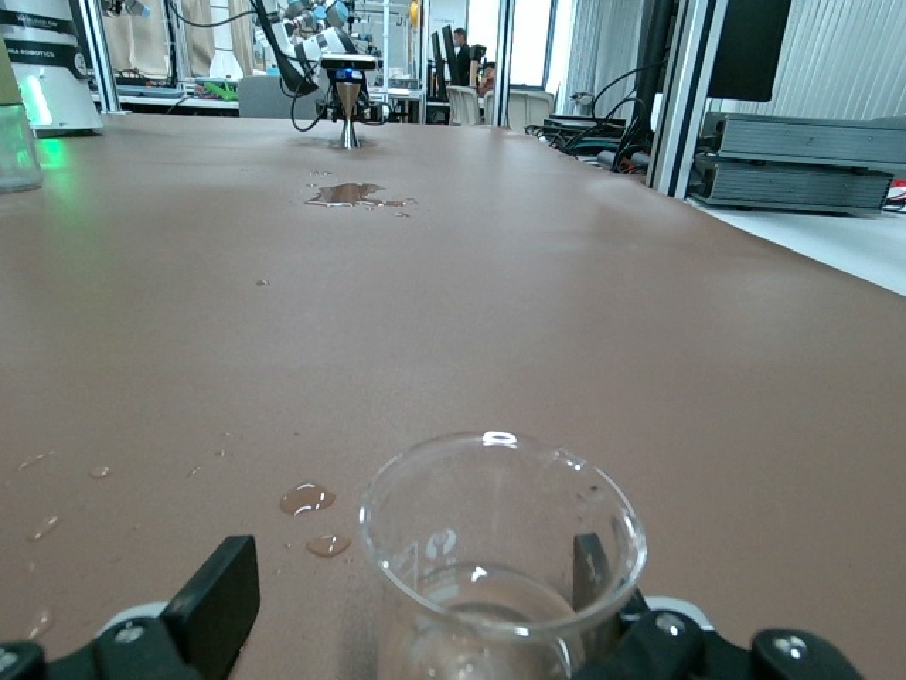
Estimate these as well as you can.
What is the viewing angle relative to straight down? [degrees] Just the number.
65
